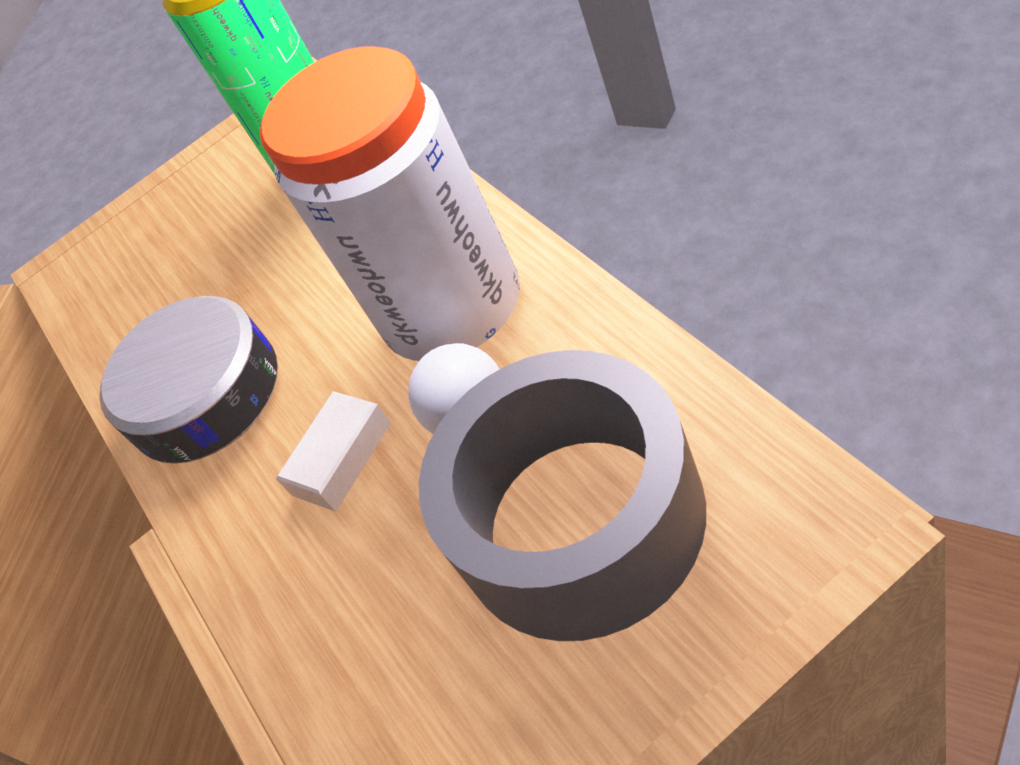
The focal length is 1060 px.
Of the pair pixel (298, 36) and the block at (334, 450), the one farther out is pixel (298, 36).
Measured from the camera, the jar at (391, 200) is 42.5 centimeters away.
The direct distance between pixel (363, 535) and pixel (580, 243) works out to 231.6 centimeters.
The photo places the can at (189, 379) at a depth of 50.8 centimeters.
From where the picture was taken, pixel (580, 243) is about 272.8 centimeters away.
